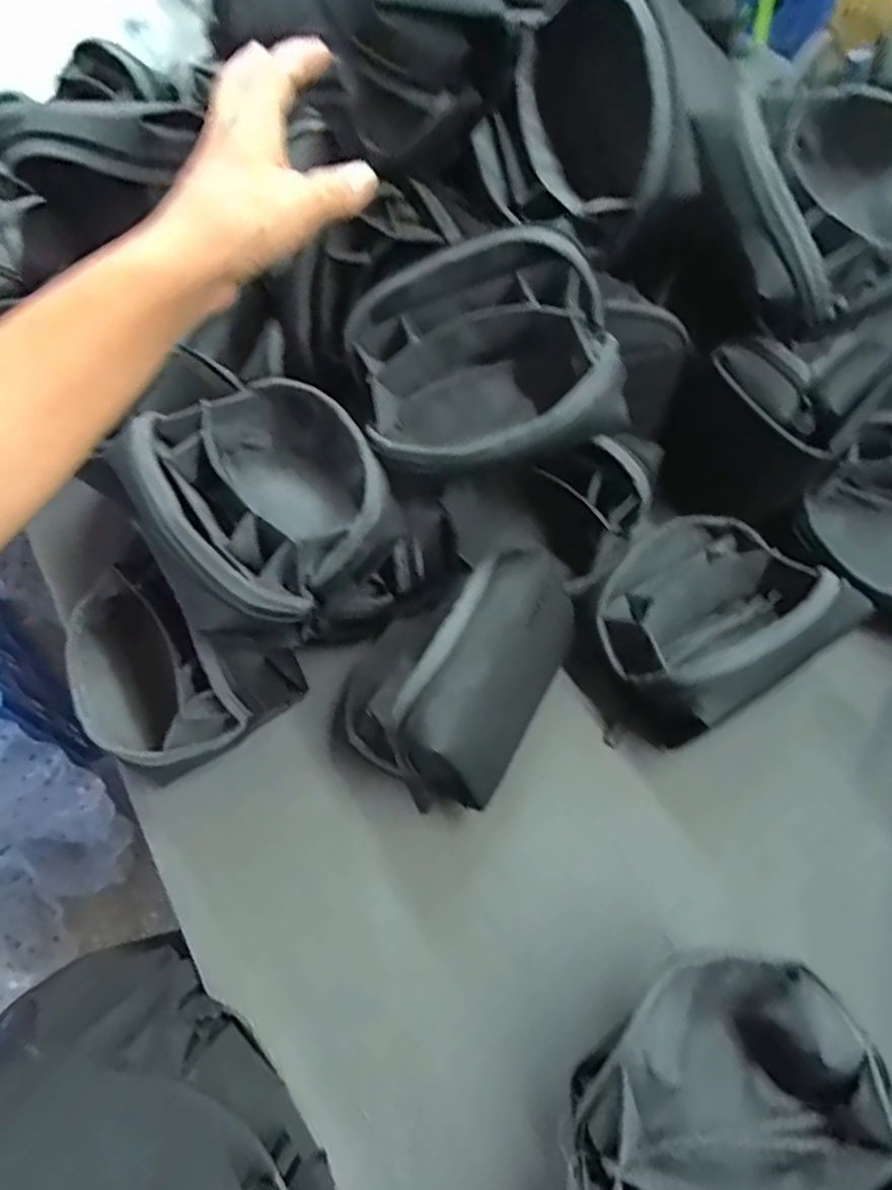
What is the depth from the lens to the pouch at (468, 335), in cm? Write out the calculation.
Edges: (365, 427), (619, 345)
True size across the view ≈ 17.8 cm
Apparent size = √((619 − 365)² + (427 − 345)²) = 267 px
Focal length ≈ 660 px
Distance from the camera = focal length × true size ÷ apparent size = 660 × 17.8 ÷ 267 = 44.0 cm
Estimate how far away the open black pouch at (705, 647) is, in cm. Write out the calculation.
Edges: (631, 726), (840, 576)
True size across the view ≈ 19.4 cm
Apparent size = √((840 − 631)² + (726 − 576)²) = 257 px
Distance from the camera = focal length × true size ÷ apparent size = 660 × 19.4 ÷ 257 = 49.8 cm
